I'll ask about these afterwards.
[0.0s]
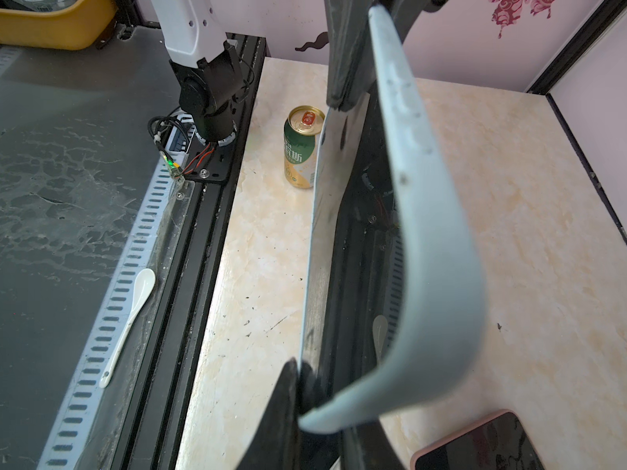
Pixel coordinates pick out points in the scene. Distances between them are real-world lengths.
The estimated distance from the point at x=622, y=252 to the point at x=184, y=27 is 0.757 meters.
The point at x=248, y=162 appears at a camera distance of 0.462 meters.
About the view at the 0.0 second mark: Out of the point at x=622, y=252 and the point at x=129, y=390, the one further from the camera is the point at x=622, y=252.
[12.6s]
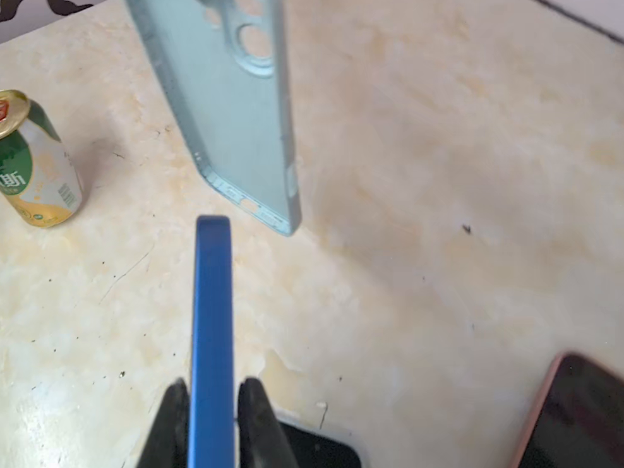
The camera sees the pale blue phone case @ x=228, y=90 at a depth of 0.173 meters.
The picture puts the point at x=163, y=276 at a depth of 0.349 meters.
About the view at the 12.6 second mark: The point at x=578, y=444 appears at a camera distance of 0.313 meters.
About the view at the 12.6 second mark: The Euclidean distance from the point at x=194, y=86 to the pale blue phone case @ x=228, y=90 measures 0.025 meters.
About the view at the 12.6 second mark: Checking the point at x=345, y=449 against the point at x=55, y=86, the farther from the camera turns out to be the point at x=55, y=86.
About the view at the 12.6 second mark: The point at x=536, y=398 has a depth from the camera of 0.328 meters.
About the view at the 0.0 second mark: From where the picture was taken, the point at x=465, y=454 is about 0.307 meters away.
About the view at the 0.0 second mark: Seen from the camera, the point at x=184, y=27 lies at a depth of 0.288 meters.
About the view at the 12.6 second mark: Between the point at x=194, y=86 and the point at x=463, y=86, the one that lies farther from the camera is the point at x=463, y=86.
